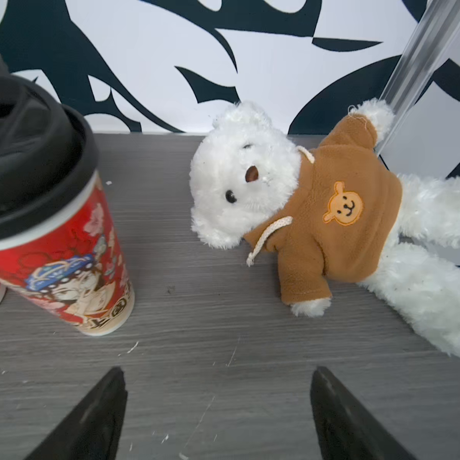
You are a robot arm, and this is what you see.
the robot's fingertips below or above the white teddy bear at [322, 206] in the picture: below
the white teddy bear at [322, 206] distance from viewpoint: 24.0 cm
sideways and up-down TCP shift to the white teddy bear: 9.1 cm to the right / 0.0 cm up
